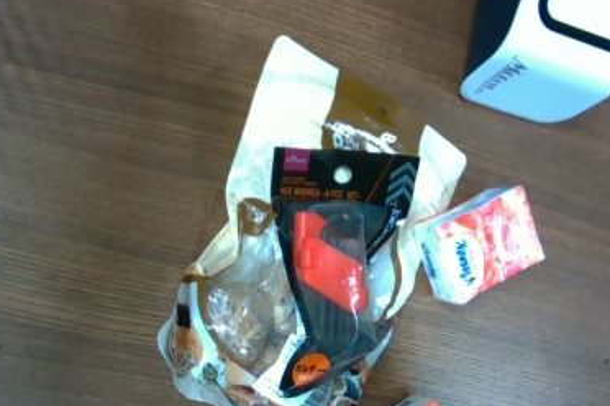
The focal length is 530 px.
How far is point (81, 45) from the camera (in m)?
0.31
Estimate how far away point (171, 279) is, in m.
0.31
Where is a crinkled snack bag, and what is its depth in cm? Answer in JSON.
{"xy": [232, 338], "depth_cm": 28.8}
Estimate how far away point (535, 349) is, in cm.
37.1
